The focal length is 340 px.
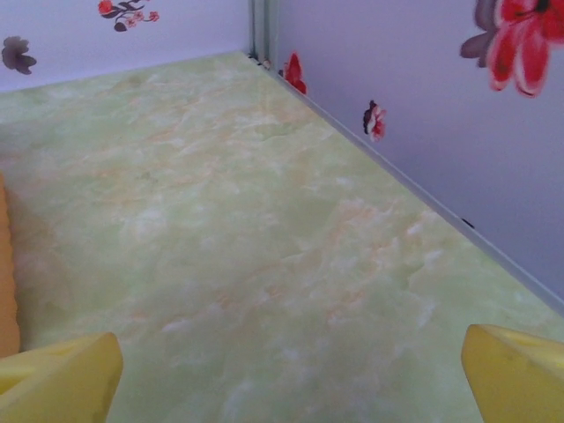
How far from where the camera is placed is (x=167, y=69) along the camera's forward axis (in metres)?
0.438

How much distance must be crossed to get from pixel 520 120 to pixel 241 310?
247 mm

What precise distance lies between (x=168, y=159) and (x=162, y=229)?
85 millimetres

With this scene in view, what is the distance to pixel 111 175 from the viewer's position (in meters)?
0.287

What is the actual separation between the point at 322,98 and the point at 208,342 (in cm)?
37.1

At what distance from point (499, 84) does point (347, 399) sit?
25.3cm

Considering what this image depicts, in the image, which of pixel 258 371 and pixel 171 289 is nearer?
pixel 258 371

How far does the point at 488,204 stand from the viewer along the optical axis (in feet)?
0.992

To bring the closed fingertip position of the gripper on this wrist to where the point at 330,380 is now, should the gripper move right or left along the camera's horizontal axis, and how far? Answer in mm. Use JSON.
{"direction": "right", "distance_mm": 23}

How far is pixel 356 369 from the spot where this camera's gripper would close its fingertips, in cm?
10.8

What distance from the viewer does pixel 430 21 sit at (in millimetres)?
295

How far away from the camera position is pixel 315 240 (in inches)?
9.66

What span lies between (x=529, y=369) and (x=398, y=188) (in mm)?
230

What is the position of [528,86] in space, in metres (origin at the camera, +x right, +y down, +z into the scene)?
(0.177, -0.091, 0.246)

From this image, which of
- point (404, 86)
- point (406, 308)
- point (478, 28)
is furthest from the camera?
point (404, 86)

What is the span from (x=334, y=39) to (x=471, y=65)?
183mm

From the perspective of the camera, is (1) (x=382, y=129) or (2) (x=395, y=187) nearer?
(2) (x=395, y=187)

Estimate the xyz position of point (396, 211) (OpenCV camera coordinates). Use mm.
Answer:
(88, -1, 270)

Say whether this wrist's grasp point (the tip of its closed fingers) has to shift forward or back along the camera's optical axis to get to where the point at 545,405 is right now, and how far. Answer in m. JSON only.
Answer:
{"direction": "back", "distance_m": 0.027}

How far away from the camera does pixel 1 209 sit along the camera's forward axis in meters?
0.229

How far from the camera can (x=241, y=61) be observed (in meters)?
0.463

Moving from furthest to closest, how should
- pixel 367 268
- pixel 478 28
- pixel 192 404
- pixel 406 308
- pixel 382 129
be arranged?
pixel 382 129 > pixel 478 28 > pixel 367 268 > pixel 406 308 > pixel 192 404

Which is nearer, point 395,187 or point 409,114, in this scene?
point 395,187

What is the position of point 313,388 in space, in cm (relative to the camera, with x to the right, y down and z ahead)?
(1.5, 9.0, 17.5)

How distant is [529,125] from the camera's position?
0.831ft

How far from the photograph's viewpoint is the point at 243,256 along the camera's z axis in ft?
0.766

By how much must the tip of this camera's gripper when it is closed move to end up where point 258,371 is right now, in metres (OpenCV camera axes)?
(-0.015, 0.048, 0.088)
